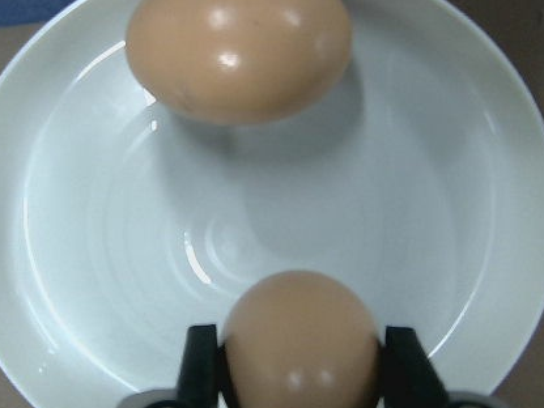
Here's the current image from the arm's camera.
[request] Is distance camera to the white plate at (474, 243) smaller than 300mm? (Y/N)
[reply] Y.
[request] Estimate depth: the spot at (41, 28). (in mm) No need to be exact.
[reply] 175mm.
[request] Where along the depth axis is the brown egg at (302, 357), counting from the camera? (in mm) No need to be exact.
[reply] 139mm.
